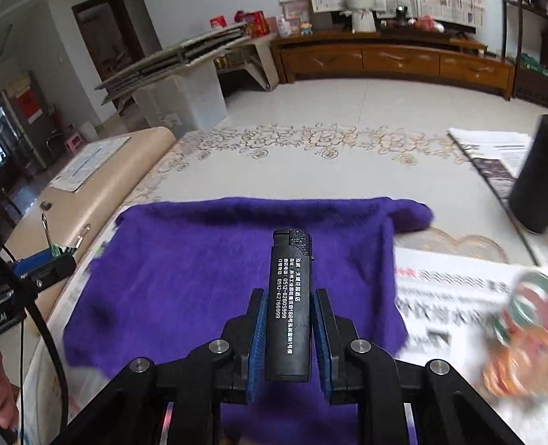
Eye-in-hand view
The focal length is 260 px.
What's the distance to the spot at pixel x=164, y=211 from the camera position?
Approximately 12.3 in

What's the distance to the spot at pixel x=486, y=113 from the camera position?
Approximately 42.3 in

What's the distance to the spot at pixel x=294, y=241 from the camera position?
Approximately 5.2 in

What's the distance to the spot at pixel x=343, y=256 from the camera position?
Approximately 9.1 in

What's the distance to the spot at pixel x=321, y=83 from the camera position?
Approximately 67.0 in

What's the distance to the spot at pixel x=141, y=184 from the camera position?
Approximately 17.8 in

